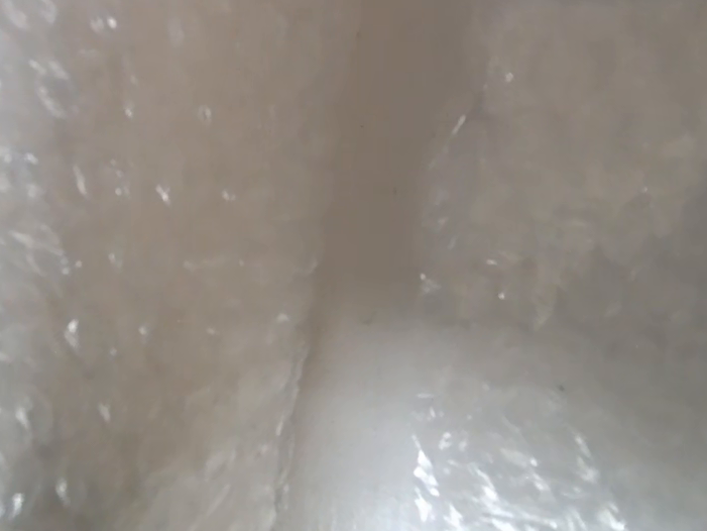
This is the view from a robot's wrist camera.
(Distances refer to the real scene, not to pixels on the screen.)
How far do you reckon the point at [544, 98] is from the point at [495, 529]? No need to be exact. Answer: 0.08 m
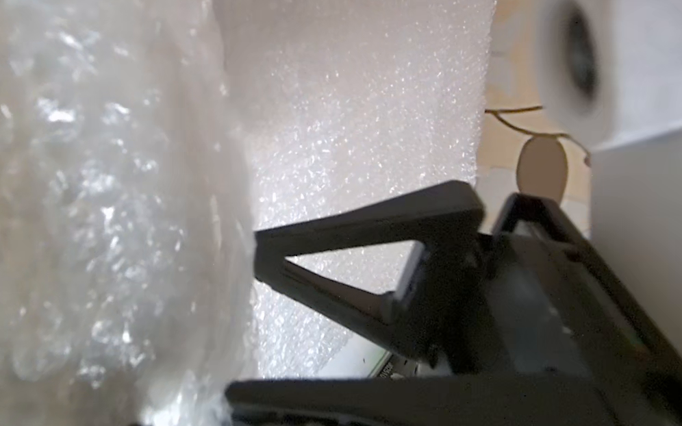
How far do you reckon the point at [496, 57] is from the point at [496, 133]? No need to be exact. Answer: 0.09 m
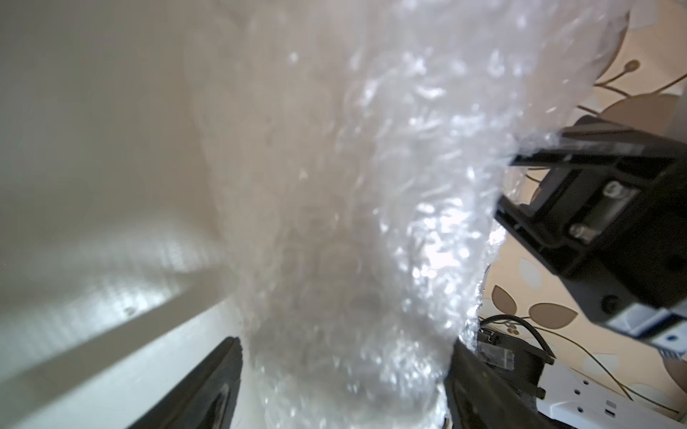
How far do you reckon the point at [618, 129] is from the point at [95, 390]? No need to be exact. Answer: 0.25 m
